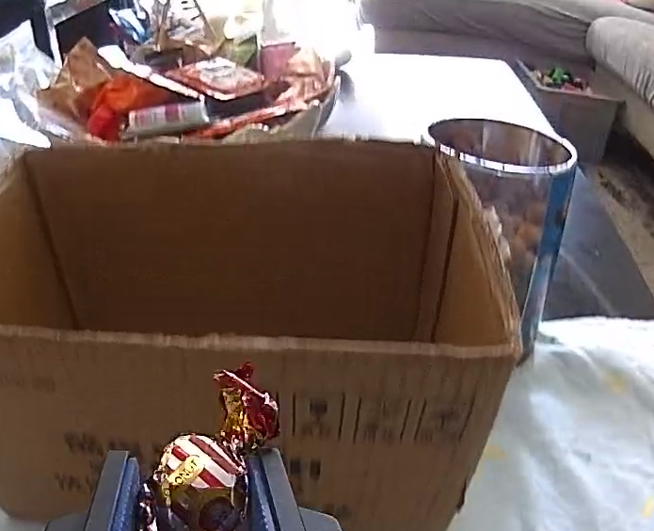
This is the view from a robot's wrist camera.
Can you measure the box at pixel (120,392) to the candy at pixel (198,491) in inches? Roughly is fine. Tell me briefly.
They're about 4 in apart.

Quick one: depth of the box at pixel (120,392) in inches? Roughly is fine. Tell me briefly.
About 7 in.

Estimate how far from the lens the tray at pixel (183,96) is. Measure in inches. Roughly is fine. Tell me briefly.
It's roughly 18 in from the lens.

So how far away from us is pixel (62,32) in this picture in inches? Roughly is fine. Tell me briefly.
It's about 71 in away.

What distance separates the candy at pixel (198,491) from the camera in inches? Roughly is fine. Tell me briefly.
Estimated at 4 in.

